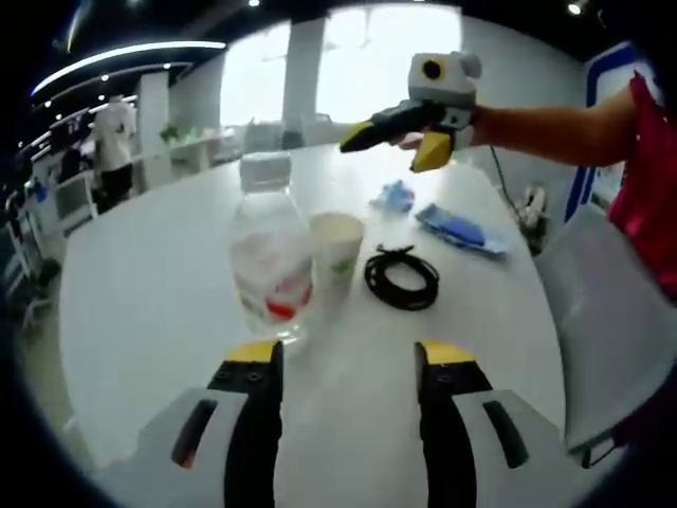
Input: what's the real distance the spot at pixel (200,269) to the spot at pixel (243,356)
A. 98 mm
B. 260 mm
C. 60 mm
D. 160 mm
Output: B
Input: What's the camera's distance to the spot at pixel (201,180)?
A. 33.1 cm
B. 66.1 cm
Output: B
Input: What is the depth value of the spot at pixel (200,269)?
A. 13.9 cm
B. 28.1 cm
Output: B
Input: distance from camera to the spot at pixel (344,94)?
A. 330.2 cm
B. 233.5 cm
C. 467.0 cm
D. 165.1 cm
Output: B
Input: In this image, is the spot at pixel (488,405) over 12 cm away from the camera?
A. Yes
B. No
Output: B
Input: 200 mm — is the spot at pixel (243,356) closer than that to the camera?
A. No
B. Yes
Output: B
